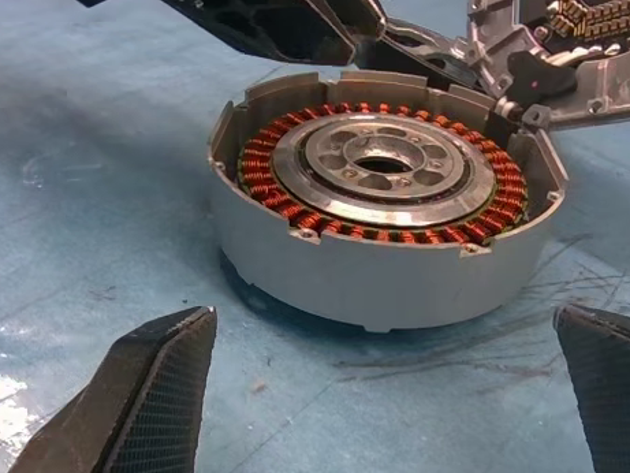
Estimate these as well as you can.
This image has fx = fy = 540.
Find out if pixel (211, 155) is farther than 28cm from the camera
No
Find out if pixel (558, 453) is farther than 20cm from the camera
No
Find out if pixel (257, 157) is farther than 30cm from the camera
No
Find out if pixel (62, 224) is farther than 20cm from the camera
No
Find out if pixel (611, 19) is farther than 9.8cm from the camera
Yes
Find out if pixel (510, 278) is farther than 7.7cm from the camera
Yes
What's the distance to pixel (346, 246) from the camera position (cm)?
11.5cm
distance pixel (346, 246) and pixel (510, 278)
Answer in cm.
4.4cm
